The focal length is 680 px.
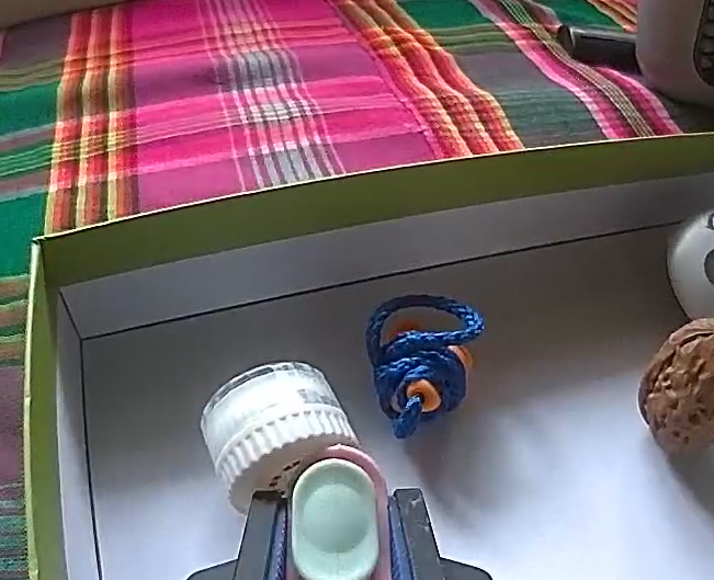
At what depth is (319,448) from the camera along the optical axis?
0.383 feet

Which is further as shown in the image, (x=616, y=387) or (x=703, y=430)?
(x=616, y=387)

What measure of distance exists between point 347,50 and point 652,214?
14.4 cm

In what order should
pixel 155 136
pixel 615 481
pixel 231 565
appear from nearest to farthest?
1. pixel 231 565
2. pixel 615 481
3. pixel 155 136

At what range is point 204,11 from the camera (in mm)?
300

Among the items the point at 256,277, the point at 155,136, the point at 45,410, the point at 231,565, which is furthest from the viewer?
the point at 155,136

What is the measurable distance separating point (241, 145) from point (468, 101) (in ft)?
0.278

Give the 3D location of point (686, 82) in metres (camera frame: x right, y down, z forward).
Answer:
(0.132, -0.085, 0.241)

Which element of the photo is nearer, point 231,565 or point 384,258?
point 231,565

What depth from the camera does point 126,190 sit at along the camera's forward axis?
20.2 centimetres

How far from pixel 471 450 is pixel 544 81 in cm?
17.6

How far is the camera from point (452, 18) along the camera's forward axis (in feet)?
0.988

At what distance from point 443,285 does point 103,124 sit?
5.47 inches

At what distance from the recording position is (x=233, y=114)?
0.757ft

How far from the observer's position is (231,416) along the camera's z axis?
0.120 metres

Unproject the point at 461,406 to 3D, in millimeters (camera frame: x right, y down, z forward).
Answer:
(24, 26, 152)

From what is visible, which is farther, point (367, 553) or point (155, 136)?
point (155, 136)

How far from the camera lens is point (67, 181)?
0.673 ft

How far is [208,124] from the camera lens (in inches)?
8.92

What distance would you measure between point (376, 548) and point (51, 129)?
19.8 centimetres

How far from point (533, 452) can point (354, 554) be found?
58 mm

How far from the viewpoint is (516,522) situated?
132 millimetres

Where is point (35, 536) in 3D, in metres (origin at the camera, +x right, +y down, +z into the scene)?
(-0.050, 0.038, 0.091)
